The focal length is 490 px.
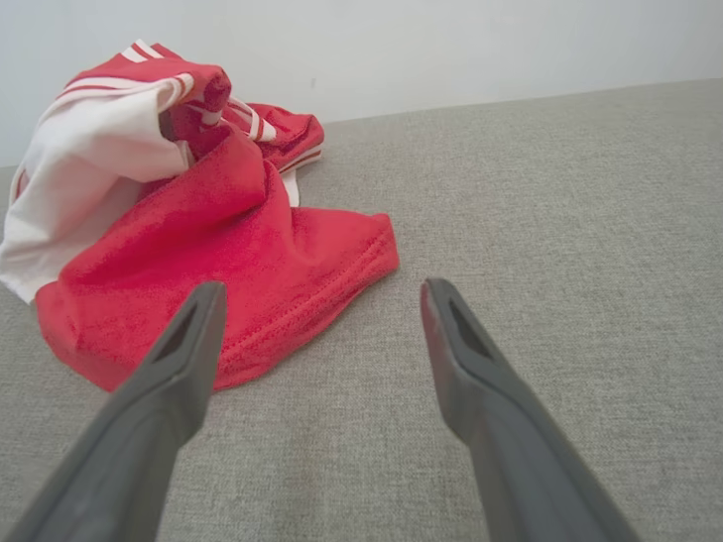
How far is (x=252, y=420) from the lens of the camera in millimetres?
184

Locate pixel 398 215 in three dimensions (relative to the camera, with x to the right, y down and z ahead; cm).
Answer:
(2.1, -3.2, 27.9)

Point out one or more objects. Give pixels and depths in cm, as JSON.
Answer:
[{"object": "red garment", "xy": [201, 226], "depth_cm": 23.1}]

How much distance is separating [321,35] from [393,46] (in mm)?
84

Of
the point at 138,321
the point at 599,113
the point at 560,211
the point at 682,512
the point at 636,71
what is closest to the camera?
the point at 682,512

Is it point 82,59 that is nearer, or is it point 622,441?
point 622,441

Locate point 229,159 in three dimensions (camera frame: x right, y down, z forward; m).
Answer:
(-0.067, -0.057, 0.246)

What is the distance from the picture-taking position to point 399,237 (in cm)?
26.1

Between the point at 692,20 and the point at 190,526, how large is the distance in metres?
0.666

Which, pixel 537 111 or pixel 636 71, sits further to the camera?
pixel 636 71

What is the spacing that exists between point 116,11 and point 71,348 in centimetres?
54.0

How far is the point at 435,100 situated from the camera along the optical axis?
0.598m

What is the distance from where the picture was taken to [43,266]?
24.3cm

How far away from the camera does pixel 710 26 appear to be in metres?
0.535

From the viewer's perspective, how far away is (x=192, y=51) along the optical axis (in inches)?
22.86

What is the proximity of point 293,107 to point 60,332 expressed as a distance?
1.595 ft

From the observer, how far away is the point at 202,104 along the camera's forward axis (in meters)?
0.243

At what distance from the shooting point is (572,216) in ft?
0.840
